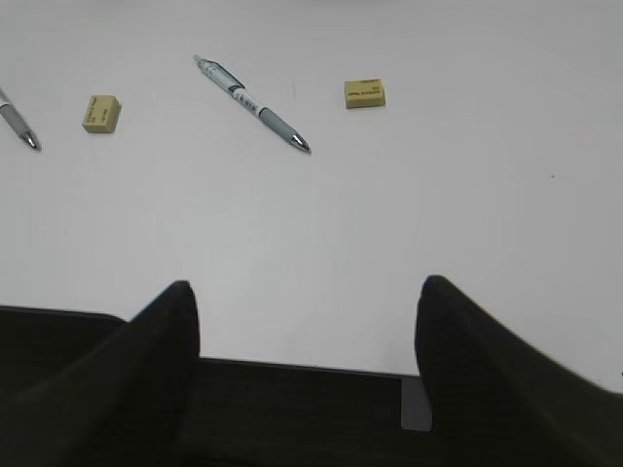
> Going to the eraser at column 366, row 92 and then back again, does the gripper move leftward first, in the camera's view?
no
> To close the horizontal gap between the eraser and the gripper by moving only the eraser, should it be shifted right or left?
left
